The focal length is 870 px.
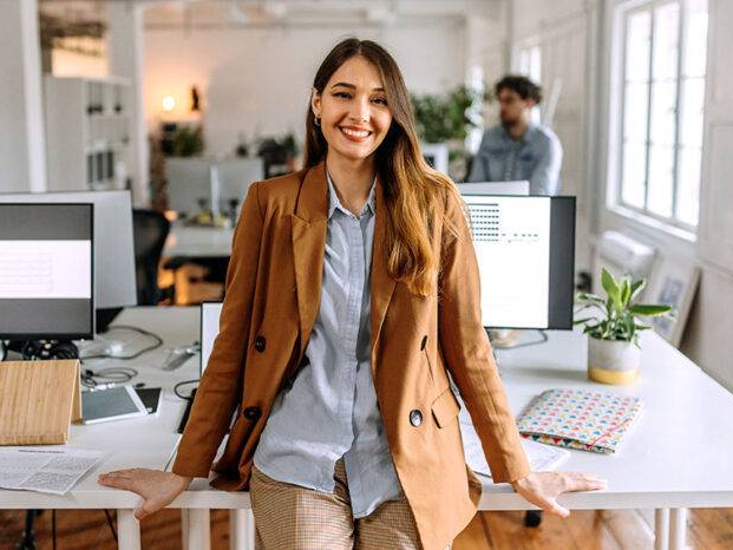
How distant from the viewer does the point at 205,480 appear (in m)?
1.61

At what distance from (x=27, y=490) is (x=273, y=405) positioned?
479 mm

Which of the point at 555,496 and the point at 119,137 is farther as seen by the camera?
the point at 119,137

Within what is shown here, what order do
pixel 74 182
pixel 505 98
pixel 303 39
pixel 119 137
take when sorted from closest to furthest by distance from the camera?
pixel 505 98 → pixel 74 182 → pixel 119 137 → pixel 303 39

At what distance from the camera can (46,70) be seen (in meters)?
9.99

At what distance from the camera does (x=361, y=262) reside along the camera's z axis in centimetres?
151

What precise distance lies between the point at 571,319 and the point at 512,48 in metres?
7.91

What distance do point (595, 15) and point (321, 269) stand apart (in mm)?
5362

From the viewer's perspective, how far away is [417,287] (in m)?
1.47

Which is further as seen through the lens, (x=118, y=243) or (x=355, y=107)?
(x=118, y=243)

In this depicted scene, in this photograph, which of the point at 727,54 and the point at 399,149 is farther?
the point at 727,54

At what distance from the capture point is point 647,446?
177 centimetres

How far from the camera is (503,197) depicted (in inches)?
87.8

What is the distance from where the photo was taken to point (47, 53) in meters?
9.91

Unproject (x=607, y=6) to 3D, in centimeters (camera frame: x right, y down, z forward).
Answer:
(168, -187, 609)

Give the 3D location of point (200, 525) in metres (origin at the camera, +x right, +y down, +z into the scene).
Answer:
(-0.31, 0.47, 1.63)

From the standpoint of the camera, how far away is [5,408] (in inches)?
70.6

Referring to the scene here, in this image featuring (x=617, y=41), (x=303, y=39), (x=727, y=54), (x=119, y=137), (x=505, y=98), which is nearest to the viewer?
(x=727, y=54)

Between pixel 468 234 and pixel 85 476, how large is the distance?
0.84 m

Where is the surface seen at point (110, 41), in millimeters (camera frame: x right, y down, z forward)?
(-3130, -2849, 10538)

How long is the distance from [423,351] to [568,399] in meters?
0.68

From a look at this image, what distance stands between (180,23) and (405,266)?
14309 mm

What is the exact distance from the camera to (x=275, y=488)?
4.77ft
